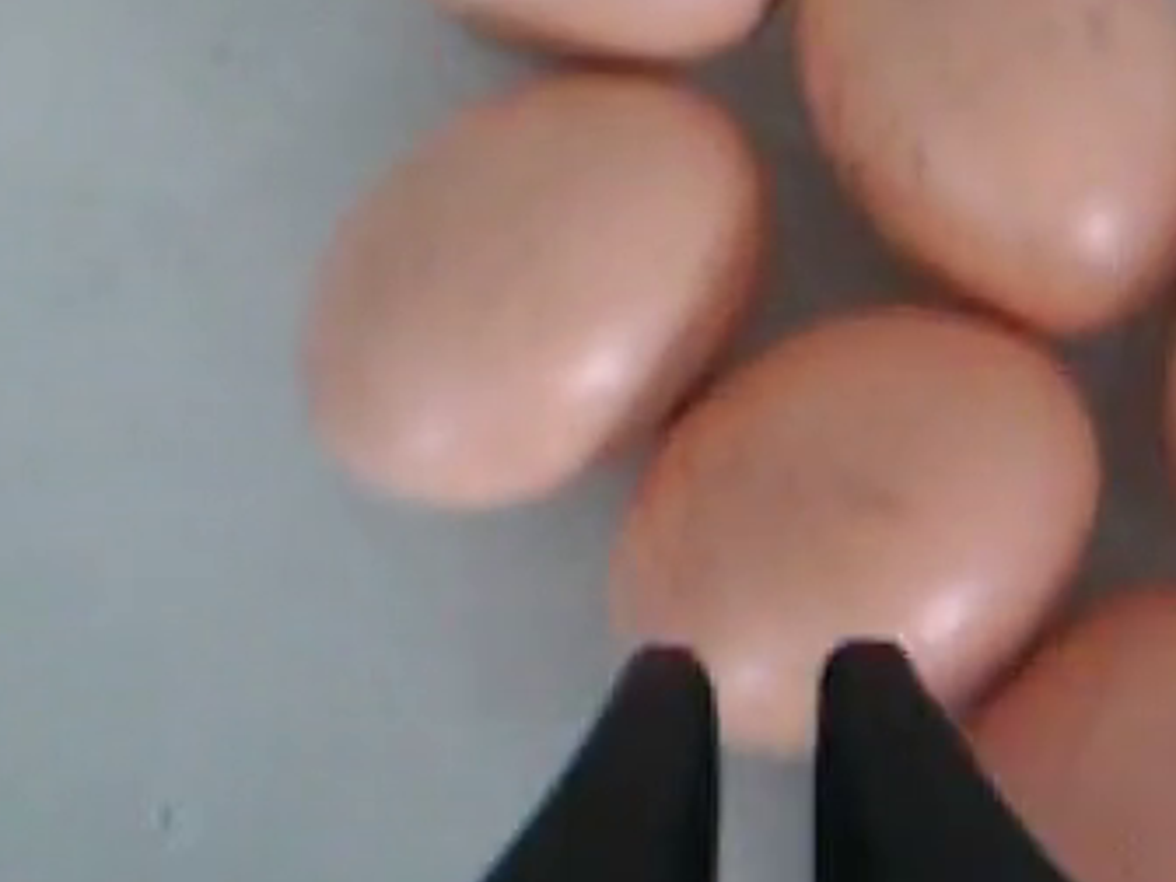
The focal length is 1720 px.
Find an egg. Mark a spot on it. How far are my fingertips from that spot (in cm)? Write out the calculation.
Where the fingertips would meet: at (763, 767), depth ~ 12.0 cm
Egg: at (855, 519), depth ~ 17.5 cm
Forward = object depth - fingertip depth = 17.5 - 12.0 = 5.5 cm
Right of the fingertips ~ 0.9 cm
Down from the fingertips ~ -1.0 cm
Distance = sqrt(forward**2 + right**2 + down**2) = sqrt(5.5**2 + 0.9**2 + (-1.0)**2) = 5.7 cm
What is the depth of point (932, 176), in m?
0.185
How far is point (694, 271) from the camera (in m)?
0.184
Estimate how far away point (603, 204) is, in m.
0.184
